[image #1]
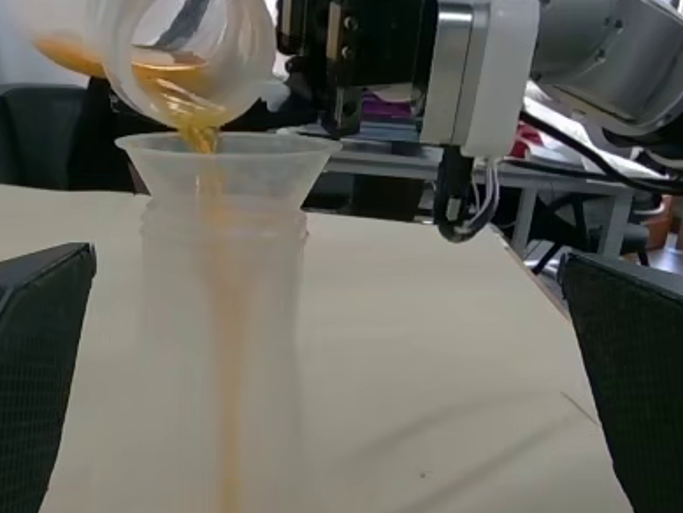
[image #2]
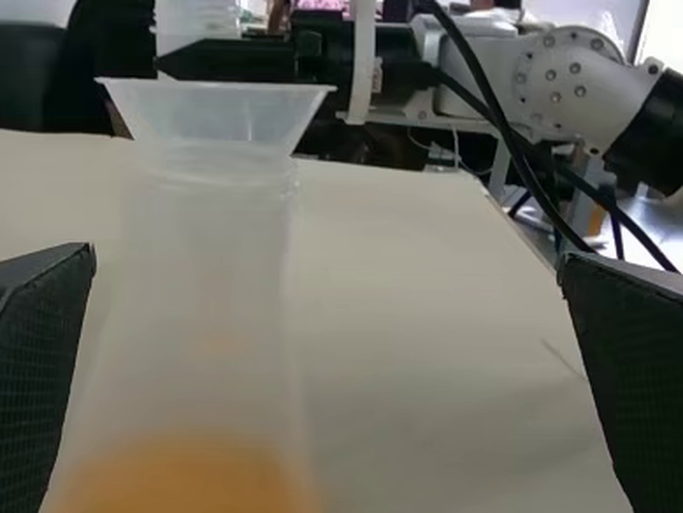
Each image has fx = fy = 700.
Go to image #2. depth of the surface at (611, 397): 90 mm.
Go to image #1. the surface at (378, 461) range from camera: 327 mm.
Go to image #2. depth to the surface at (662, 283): 81 mm.
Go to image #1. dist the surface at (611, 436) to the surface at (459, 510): 223 mm.
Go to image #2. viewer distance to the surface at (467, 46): 330 mm.
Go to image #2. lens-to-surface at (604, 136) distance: 343 mm.
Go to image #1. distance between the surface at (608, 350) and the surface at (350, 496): 225 mm.
